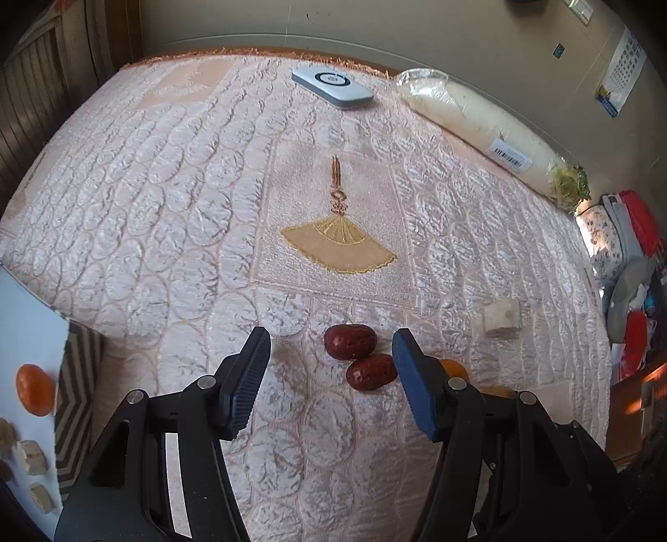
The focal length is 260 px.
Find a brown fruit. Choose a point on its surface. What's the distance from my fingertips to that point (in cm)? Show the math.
Where the fingertips would meet: pixel (329, 339), depth ≈ 13.1 cm
Brown fruit: pixel (346, 341), depth ≈ 12.6 cm
Ahead = object depth - fingertip depth = 12.6 - 13.1 = -0.5 cm
Right of the fingertips ≈ 0.8 cm
Down from the fingertips ≈ 0.0 cm
Straight-line distance = √(ahead² + right² + down²) = √((-0.5)² + 0.8² + 0.0²) = 0.9 cm
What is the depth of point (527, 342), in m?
0.17
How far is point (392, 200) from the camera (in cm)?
19.5
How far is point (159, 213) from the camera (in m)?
0.15
